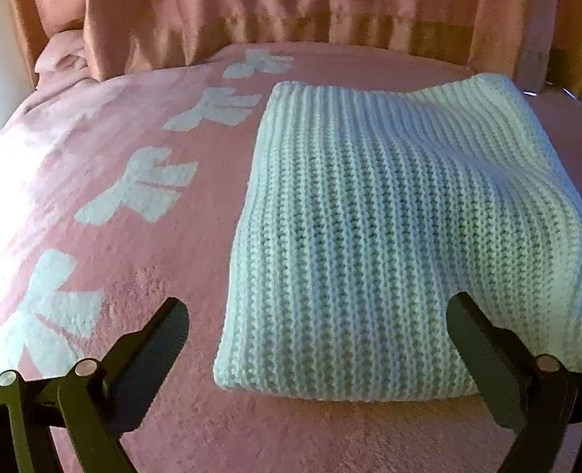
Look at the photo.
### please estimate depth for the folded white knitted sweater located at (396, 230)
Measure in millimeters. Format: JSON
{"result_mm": 137}

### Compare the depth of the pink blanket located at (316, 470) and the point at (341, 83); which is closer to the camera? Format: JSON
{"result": "pink blanket located at (316, 470)"}

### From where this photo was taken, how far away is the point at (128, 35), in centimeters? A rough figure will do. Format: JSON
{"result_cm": 38}

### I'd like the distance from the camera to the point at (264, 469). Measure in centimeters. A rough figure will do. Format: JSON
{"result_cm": 12}

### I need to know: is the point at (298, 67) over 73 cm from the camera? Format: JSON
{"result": false}

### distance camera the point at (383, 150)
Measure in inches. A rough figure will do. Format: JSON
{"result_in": 6}

